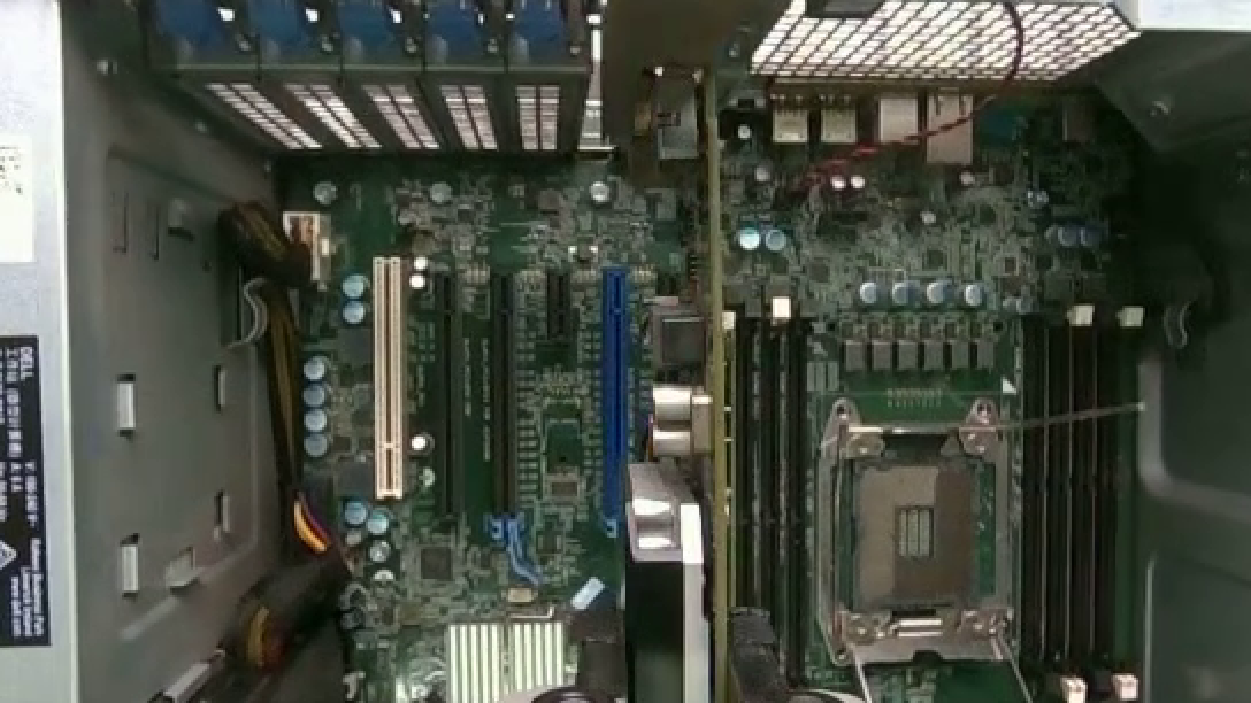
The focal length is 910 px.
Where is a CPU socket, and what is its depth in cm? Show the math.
Position in the image: (914, 577)
Opposite edges: (910, 425), (914, 657)
Size in pixels = √((914 - 910)² + (657 - 425)²) = 232 px
True size ≈ 8.8 cm
Distance = focal length × true size / size in pixels = 910 × 8.8 / 232 = 34.5 cm
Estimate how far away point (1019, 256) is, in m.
0.352
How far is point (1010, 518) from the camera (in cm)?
35.4
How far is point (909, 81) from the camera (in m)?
0.308
